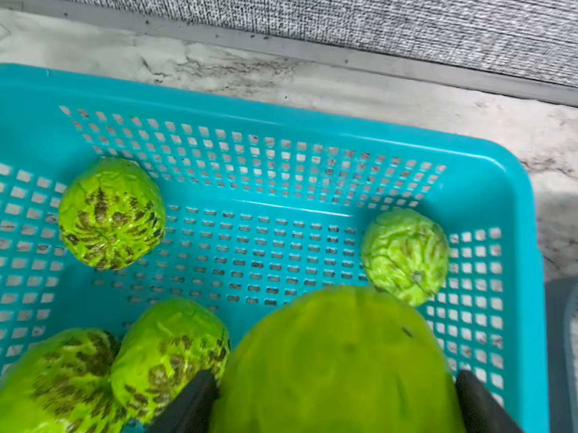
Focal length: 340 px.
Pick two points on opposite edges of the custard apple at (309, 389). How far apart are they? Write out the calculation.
True size ≈ 5.5 cm
Endpoints: (220, 389), (455, 389)
Size in pixels = 455 − 220 = 235 px
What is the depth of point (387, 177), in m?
0.25
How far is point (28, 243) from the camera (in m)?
0.24
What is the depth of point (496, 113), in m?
0.34
